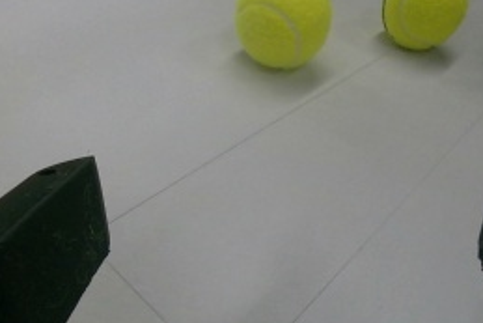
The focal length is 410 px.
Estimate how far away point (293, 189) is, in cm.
21.6
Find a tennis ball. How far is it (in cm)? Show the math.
Location: (284, 12)
Edges: (237, 27), (329, 27)
Apparent span = 329 - 237 = 92 px
Actual span ≈ 6.0 cm
Depth = focal length · actual span / apparent span = 410 · 6.0 / 92 = 26.7 cm
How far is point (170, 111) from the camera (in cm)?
24.5
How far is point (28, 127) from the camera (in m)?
0.217
